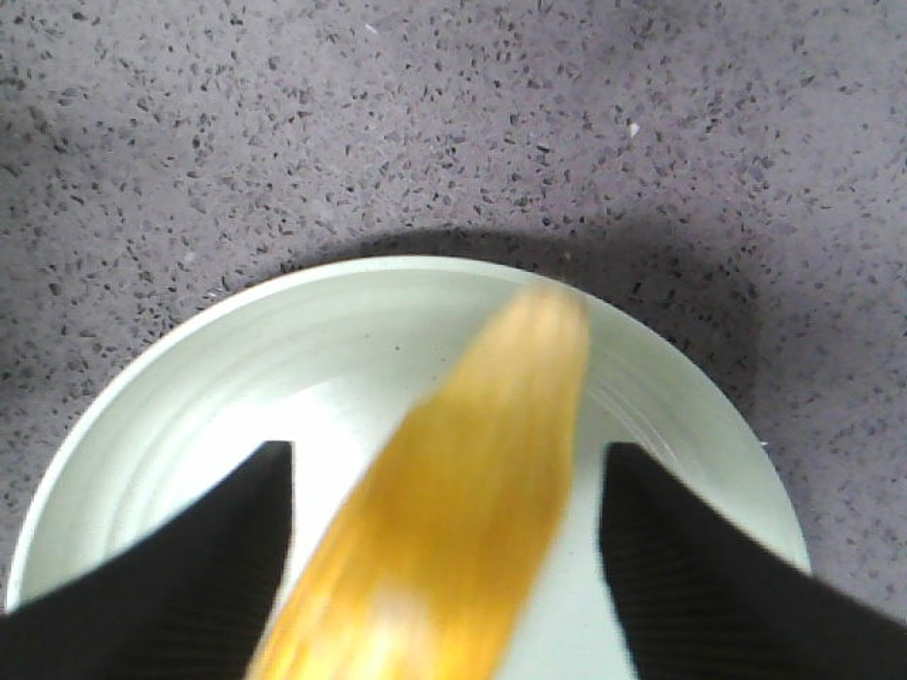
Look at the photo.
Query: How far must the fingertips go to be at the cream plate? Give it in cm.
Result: 6.2 centimeters
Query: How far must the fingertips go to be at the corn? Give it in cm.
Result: 2.4 centimeters
